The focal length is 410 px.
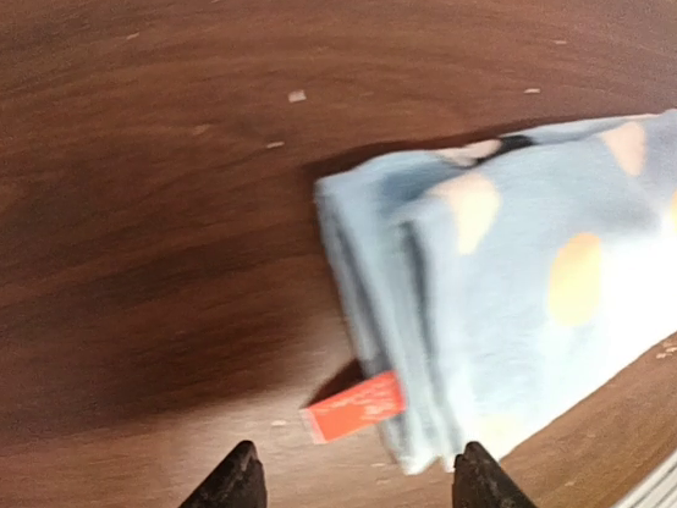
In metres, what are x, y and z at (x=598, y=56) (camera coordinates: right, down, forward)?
(0.161, -0.124, 0.201)

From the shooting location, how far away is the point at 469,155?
0.509ft

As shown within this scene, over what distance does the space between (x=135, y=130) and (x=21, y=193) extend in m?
0.051

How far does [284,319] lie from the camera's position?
150mm

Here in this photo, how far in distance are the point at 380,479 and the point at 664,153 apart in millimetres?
246

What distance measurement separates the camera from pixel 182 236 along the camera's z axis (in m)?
0.140

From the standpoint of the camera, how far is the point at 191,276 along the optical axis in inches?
5.54

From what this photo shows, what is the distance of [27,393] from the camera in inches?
4.78

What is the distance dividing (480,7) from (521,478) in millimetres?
249

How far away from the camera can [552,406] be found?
0.173 metres

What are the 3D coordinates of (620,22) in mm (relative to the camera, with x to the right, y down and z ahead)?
(198, -165, 211)

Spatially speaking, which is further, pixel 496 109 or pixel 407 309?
pixel 496 109

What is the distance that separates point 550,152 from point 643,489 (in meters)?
0.284

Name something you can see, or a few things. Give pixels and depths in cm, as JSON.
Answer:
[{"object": "towel", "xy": [528, 268], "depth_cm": 15.5}]

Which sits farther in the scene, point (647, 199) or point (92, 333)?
point (647, 199)

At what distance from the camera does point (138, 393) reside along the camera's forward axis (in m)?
0.135

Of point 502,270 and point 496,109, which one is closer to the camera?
point 502,270

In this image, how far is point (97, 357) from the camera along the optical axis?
5.13 inches
